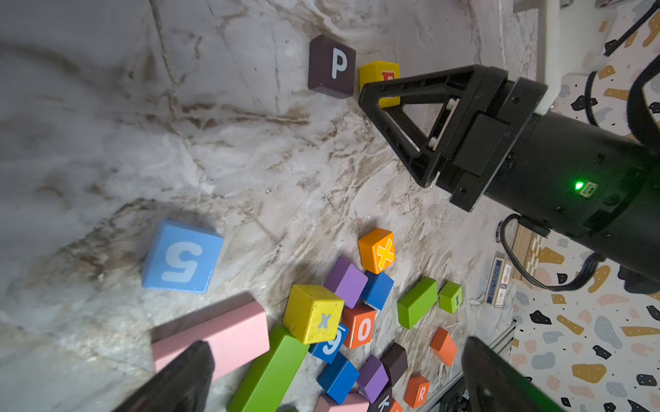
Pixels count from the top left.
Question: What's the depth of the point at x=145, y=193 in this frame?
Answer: 0.131 m

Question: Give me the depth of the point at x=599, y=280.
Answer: 0.562 m

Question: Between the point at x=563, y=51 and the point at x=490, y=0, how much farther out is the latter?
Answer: 0.198 m

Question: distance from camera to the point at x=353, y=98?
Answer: 0.206 m

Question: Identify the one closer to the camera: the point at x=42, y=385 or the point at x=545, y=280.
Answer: the point at x=42, y=385

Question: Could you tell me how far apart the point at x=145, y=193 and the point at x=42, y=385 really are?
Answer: 0.091 m

